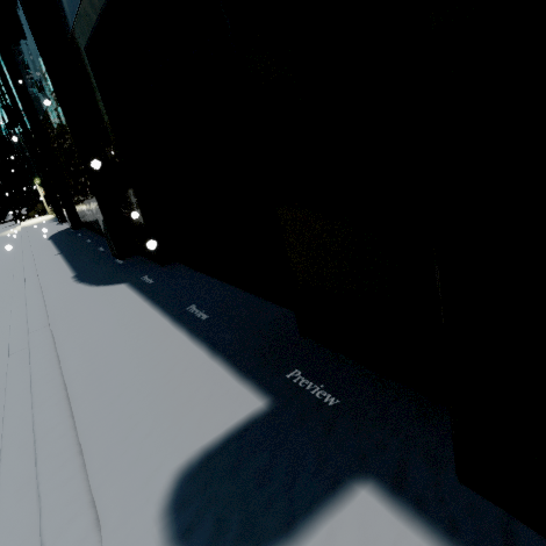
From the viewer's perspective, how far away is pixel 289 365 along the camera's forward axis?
381 centimetres

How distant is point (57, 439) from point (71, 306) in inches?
165

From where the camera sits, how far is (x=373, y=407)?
3.05 metres

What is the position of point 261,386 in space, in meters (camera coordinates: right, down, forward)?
(-0.12, 1.08, 3.59)

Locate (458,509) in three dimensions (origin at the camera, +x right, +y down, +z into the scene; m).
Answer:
(1.04, 1.33, 2.21)

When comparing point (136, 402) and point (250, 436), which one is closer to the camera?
point (250, 436)

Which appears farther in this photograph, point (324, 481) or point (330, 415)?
point (330, 415)

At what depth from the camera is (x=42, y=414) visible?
389 centimetres

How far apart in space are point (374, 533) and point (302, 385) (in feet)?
4.59

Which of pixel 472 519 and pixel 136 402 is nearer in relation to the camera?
pixel 472 519

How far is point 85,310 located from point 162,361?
3112 mm

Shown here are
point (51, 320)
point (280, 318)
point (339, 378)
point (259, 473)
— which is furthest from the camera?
point (51, 320)

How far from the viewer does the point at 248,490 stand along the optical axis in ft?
8.56

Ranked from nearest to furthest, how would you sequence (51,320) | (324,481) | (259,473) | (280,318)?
(324,481) < (259,473) < (280,318) < (51,320)

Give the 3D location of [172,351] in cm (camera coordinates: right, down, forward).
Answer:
(-125, 97, 459)

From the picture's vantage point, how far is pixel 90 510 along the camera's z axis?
8.82ft

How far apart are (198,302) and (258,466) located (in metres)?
3.36

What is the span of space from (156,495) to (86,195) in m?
13.0

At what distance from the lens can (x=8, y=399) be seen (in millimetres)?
4766

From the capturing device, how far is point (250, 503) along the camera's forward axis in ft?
8.25

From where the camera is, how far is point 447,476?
7.91 ft

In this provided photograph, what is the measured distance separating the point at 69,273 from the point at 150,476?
8248mm

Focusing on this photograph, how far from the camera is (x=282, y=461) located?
9.08 ft
